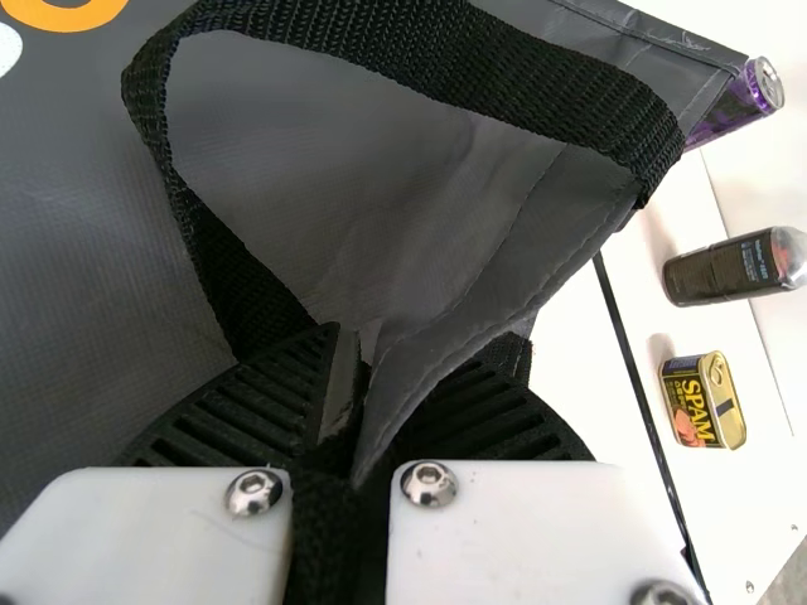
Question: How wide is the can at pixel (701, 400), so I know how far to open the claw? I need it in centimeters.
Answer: 6.9 centimeters.

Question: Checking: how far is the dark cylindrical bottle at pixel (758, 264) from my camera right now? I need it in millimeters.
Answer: 477 millimeters.

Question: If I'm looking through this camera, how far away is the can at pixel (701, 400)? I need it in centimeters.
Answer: 48.7 centimeters.

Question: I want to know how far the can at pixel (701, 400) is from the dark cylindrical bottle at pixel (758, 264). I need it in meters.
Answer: 0.145 meters.

